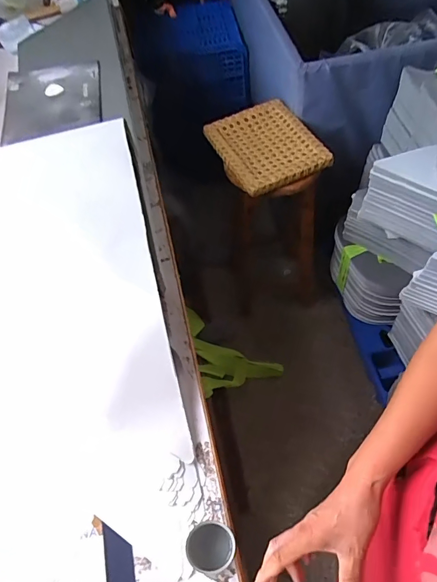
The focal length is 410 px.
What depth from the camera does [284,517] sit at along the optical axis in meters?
1.19

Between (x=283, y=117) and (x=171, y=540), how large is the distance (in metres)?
1.16

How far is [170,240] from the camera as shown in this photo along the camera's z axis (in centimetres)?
86.0

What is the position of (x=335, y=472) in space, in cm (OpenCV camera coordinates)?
(40.0, 62.6, 127.4)

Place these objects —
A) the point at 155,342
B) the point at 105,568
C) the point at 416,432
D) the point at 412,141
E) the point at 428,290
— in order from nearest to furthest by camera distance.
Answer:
the point at 416,432, the point at 105,568, the point at 155,342, the point at 428,290, the point at 412,141

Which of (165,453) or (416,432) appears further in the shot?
(165,453)

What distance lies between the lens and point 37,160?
81.7cm

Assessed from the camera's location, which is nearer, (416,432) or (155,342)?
(416,432)

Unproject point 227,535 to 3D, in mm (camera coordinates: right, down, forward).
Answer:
(12, 322, 486)

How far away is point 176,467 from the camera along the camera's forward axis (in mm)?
569

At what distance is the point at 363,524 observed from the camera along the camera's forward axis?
0.36 meters

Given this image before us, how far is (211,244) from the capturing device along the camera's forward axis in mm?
1684

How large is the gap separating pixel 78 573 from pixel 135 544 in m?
0.08

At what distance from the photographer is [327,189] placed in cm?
142.3

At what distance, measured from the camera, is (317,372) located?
1468 mm

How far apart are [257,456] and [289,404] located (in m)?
0.22

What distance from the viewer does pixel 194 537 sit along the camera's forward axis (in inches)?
18.88

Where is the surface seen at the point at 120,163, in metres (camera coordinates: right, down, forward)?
(-0.168, -0.213, 0.791)

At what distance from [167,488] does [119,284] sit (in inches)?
15.84

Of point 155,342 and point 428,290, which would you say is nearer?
point 155,342

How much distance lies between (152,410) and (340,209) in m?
1.10

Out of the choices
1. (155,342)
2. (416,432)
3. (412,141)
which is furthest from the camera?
(412,141)

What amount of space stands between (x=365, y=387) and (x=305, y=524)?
1158 mm
